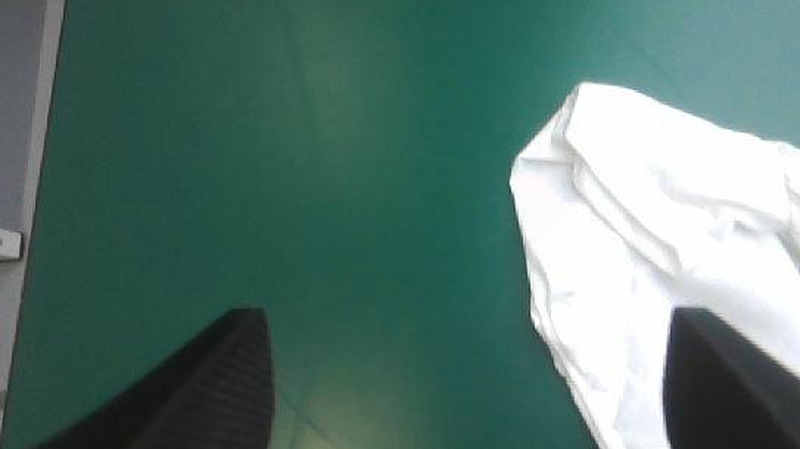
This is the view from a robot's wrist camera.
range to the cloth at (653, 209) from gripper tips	27.9 cm
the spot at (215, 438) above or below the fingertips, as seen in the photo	below
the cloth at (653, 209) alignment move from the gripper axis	right 9.9 cm / down 8.4 cm
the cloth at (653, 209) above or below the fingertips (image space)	above
